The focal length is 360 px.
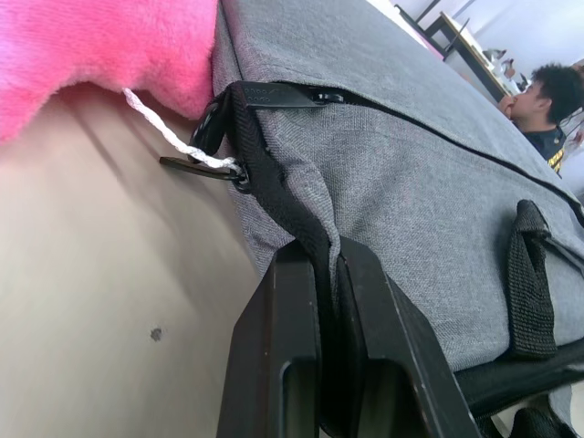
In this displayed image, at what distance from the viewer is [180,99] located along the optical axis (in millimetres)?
122

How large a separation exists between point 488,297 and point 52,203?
0.456 feet

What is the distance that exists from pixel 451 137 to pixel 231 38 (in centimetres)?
11.0

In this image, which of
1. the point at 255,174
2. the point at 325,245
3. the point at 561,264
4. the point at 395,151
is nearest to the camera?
the point at 325,245

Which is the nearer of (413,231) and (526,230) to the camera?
(413,231)

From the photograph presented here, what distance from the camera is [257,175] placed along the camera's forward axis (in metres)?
0.099

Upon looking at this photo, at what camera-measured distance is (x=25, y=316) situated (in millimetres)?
75

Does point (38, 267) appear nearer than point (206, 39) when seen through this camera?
Yes

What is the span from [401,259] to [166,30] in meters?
0.097

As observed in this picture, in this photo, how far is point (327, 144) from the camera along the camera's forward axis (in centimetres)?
11.6

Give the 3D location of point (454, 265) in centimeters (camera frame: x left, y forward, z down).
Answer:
(-5.5, 12.1, 1.6)

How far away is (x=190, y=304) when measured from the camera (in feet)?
0.325

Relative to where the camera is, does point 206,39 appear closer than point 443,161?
Yes

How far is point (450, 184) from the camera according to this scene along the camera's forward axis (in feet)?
0.478

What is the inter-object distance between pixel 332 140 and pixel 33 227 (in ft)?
0.283

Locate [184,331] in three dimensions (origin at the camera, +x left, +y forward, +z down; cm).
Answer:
(2.8, 9.5, 3.0)

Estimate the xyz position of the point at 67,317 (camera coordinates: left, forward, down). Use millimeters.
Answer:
(50, 80, 22)

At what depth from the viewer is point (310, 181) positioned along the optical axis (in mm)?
94

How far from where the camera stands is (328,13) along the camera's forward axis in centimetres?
17.5

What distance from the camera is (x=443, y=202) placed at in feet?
0.442

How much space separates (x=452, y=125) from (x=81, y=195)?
0.169 meters

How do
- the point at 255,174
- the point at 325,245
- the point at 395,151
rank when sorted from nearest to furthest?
the point at 325,245 < the point at 255,174 < the point at 395,151
